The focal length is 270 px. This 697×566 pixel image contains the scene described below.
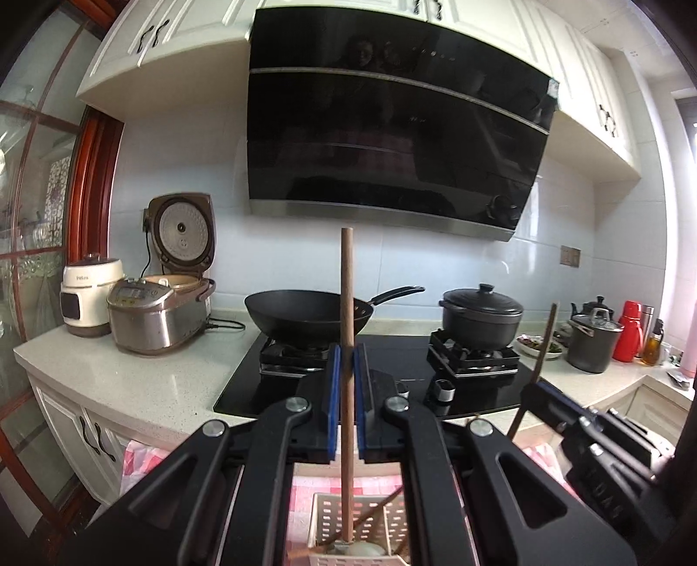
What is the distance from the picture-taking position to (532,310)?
1.011m

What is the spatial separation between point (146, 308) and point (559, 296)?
1.584 metres

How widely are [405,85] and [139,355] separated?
3.191 ft

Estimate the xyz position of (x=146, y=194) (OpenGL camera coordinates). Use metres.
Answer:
(-0.792, 0.361, -0.794)

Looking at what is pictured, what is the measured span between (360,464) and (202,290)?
609 millimetres

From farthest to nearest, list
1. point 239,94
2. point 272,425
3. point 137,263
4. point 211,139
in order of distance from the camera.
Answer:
1. point 137,263
2. point 211,139
3. point 239,94
4. point 272,425

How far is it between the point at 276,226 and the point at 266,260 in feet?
0.393

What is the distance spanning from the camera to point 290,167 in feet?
2.226

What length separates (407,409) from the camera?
0.247 ft

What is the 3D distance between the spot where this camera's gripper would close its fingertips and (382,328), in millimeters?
802

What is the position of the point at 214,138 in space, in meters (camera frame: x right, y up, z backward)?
(-0.483, 0.537, -0.780)

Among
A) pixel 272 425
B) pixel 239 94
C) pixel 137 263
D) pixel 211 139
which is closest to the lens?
pixel 272 425

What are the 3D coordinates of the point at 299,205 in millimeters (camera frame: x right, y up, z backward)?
(-143, 238, -759)

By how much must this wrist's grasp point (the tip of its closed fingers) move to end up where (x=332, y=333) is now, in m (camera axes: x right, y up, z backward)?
(-0.031, -0.061, -0.416)

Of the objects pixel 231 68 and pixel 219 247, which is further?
pixel 219 247

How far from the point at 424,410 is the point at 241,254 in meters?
0.899

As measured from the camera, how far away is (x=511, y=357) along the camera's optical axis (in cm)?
60.6

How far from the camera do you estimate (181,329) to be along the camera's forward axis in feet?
1.957

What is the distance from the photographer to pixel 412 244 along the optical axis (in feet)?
2.989

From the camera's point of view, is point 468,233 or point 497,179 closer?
point 497,179

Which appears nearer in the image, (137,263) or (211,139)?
(211,139)

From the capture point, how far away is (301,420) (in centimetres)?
7.5

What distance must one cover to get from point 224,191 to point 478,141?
32.63 inches

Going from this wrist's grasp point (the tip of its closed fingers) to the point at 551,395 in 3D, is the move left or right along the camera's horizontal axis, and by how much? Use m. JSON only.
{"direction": "right", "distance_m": 0.116}

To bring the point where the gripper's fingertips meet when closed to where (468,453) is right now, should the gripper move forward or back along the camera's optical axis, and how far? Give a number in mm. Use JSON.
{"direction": "back", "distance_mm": 71}

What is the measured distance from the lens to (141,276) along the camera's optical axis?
845mm

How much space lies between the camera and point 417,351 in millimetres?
761
